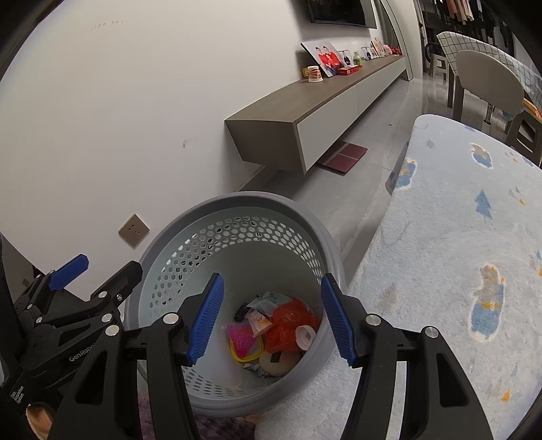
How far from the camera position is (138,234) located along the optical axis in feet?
1.960

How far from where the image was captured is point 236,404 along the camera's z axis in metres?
0.118

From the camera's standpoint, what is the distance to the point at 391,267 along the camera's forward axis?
0.175 meters

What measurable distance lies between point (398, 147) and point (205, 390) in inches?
50.23

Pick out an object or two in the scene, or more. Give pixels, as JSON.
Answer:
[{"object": "blue patterned rug", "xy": [457, 237]}]

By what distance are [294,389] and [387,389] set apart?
11.2cm

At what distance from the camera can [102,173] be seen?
1.455 feet

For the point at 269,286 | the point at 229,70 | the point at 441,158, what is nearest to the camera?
the point at 441,158

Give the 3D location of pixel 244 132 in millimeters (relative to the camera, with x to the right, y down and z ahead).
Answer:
(-104, -359, 693)

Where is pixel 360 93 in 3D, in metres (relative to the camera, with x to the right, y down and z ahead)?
(0.441, -0.691, 0.802)

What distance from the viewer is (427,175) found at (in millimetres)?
229

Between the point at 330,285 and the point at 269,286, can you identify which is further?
the point at 269,286

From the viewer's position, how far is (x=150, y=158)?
0.550m

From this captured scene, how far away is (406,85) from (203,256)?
9.274 feet

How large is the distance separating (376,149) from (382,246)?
39.57 inches

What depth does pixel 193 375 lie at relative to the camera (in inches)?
7.86

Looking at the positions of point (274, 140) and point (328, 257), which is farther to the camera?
point (274, 140)

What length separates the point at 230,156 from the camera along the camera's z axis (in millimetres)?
791
